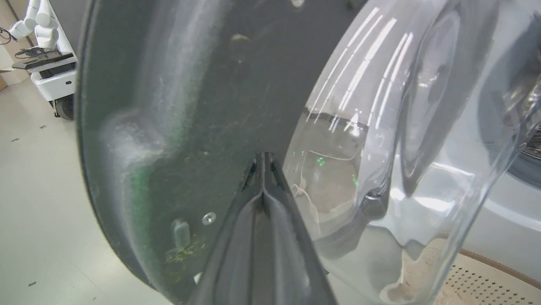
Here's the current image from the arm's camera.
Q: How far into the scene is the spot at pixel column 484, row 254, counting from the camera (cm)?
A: Close to 44.0 cm.
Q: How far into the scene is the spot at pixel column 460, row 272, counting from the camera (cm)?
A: Close to 43.2 cm.
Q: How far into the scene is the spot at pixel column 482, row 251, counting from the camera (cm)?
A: Close to 43.9 cm.
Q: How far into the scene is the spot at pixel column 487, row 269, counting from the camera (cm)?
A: Close to 39.7 cm.
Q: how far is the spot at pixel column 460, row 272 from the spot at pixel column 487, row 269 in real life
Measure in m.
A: roughly 0.050 m
